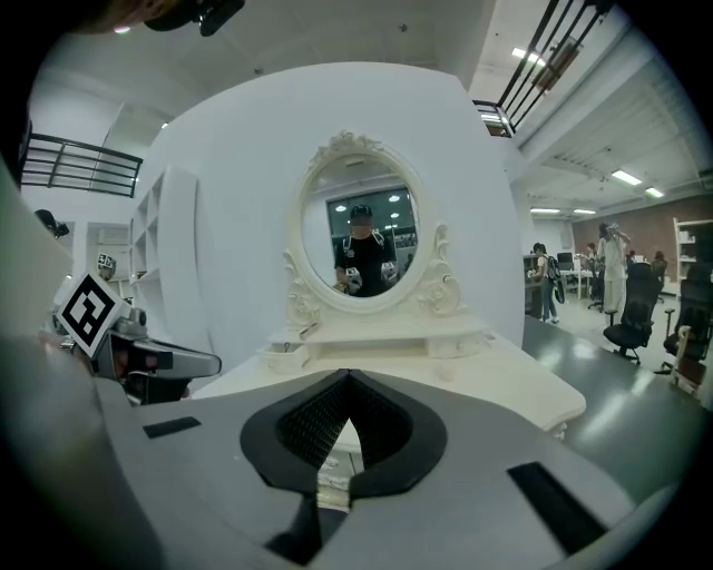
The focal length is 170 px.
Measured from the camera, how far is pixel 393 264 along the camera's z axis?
1.980 ft

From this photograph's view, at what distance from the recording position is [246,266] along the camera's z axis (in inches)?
29.17

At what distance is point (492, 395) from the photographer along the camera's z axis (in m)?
0.259

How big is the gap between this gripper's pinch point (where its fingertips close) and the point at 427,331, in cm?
43.6

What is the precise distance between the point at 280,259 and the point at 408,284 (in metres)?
0.537

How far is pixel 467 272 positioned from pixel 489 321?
0.210m

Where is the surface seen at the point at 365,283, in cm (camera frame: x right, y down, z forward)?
(4.1, -1.2, 63.2)

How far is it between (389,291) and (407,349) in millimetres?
214

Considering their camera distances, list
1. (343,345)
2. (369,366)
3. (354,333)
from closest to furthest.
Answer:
(369,366) → (354,333) → (343,345)

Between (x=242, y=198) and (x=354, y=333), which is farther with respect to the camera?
(x=242, y=198)

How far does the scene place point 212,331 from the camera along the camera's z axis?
86.1 centimetres

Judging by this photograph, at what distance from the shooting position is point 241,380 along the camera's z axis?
452 millimetres

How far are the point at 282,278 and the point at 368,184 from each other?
527 millimetres

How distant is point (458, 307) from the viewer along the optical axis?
0.532m

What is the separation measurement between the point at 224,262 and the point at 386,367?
0.937 metres

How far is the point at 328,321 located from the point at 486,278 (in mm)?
617

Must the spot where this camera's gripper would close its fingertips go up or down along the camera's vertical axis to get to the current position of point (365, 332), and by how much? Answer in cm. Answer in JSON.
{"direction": "down", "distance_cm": 9.8}

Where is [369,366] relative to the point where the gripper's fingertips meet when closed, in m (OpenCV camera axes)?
(0.050, 0.193, 0.378)

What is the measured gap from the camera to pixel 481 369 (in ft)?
1.166

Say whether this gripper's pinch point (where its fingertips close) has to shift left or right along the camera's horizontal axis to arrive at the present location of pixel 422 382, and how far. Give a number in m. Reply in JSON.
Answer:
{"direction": "right", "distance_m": 0.176}

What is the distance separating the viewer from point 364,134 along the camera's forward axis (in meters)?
0.512

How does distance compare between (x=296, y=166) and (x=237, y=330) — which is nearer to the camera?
(x=296, y=166)

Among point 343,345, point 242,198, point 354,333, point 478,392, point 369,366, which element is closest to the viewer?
point 478,392

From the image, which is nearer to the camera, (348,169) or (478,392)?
(478,392)

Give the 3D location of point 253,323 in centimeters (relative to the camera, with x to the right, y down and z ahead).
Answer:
(-51.3, 18.6, 76.5)

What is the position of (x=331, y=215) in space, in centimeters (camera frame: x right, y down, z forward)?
(-9.4, -28.3, 63.4)

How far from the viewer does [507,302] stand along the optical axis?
513 mm
